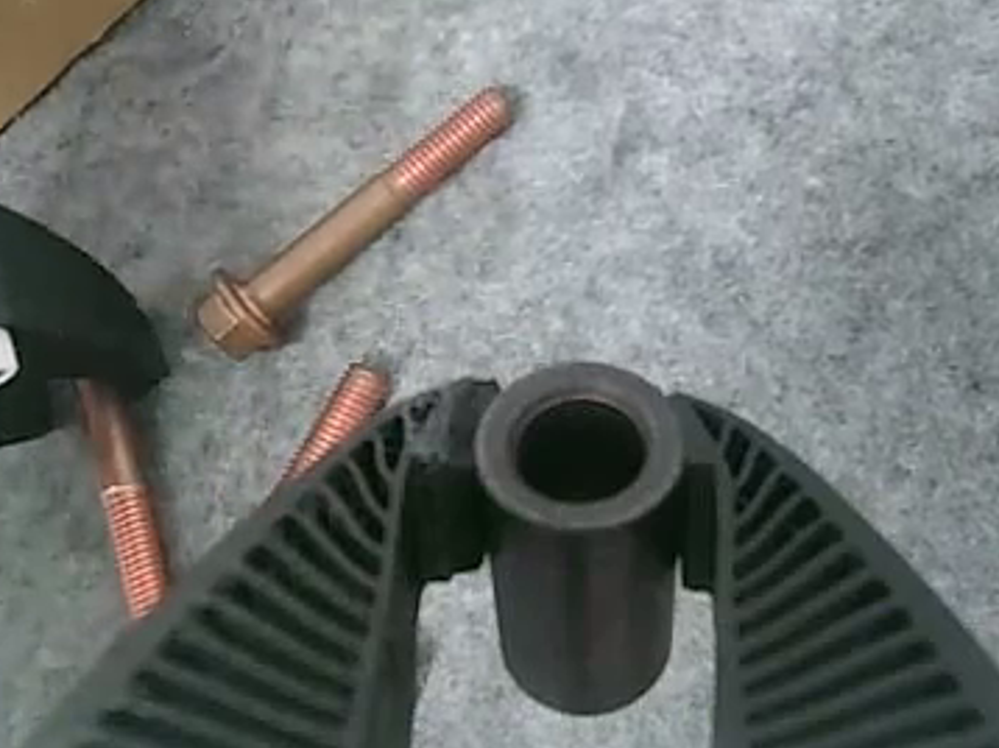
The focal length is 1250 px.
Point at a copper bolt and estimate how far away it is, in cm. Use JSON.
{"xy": [241, 316], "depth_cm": 24.7}
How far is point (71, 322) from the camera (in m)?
0.22
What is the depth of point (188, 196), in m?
0.28
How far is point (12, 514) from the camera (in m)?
0.26
